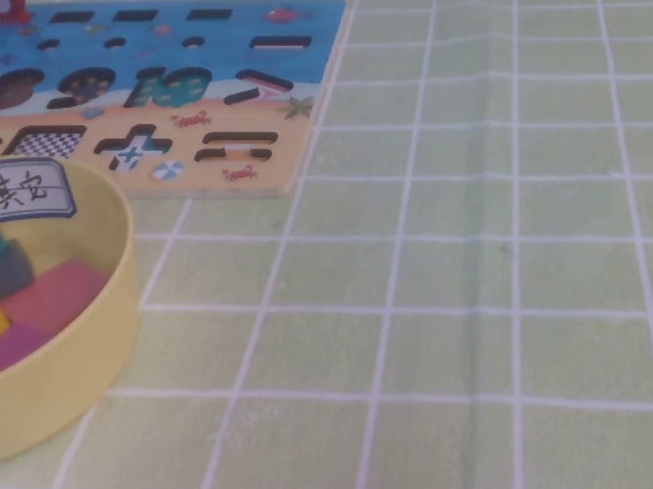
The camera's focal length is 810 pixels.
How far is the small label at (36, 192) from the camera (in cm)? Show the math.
True span ~ 2.5 cm
Endpoints: (35, 158), (38, 217)
Span in the image = sqrt((38 - 35)**2 + (217 - 158)**2) = 59 px
Depth = focal length * true span / span in the image = 810 * 2.5 / 59 = 34.3 cm
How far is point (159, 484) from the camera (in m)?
0.262
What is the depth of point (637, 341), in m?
0.285
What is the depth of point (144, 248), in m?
0.350
